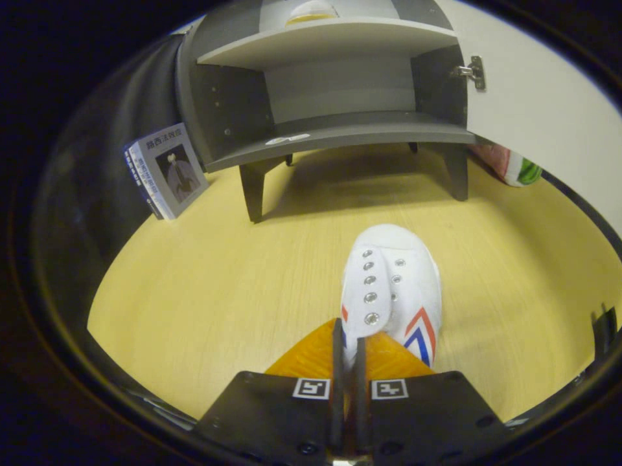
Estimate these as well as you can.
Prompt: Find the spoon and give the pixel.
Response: I don't see the spoon anywhere in the frame.

Prompt: Is point (408, 337) or is the shoe cabinet at (329, 84) the farther one from the camera?
Response: the shoe cabinet at (329, 84)

